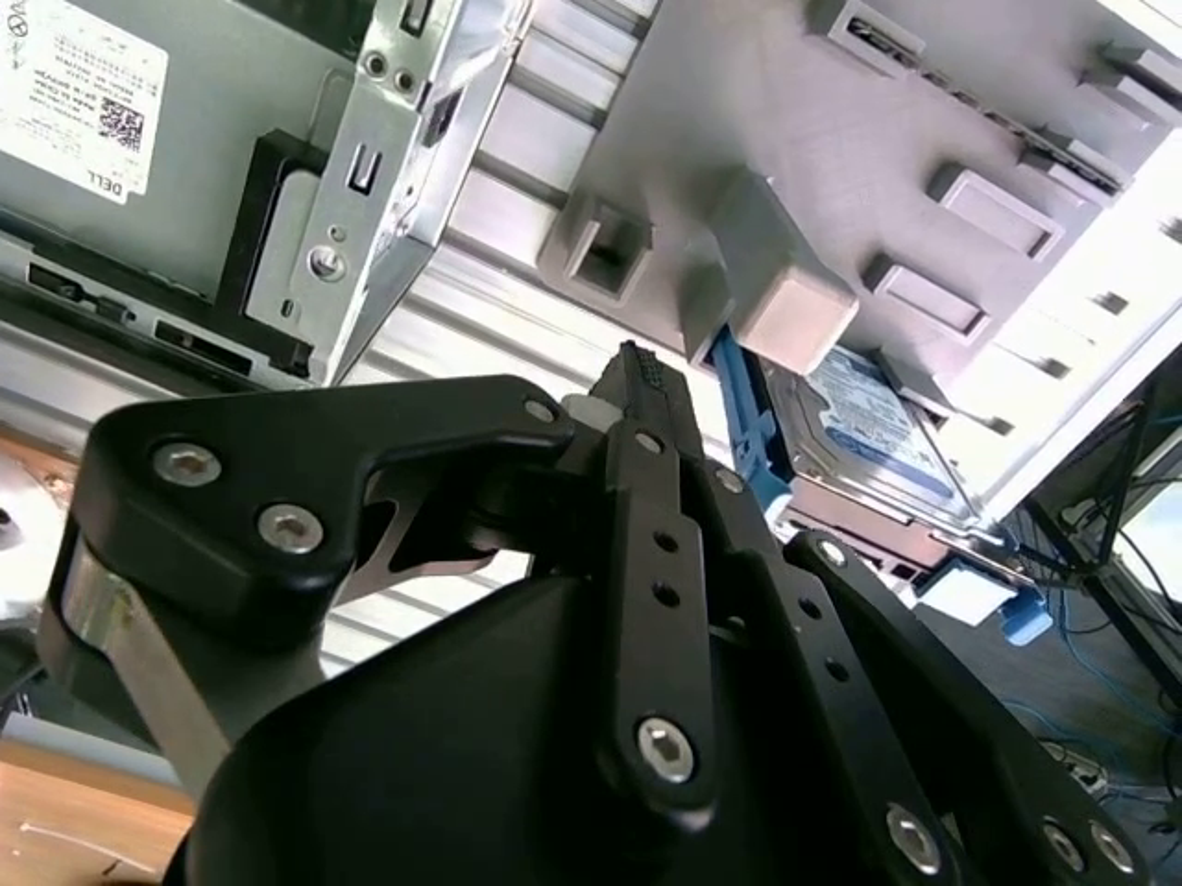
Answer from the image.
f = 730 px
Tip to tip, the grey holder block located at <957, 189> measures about 6.3 cm.
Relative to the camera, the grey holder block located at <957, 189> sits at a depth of 31.3 cm.
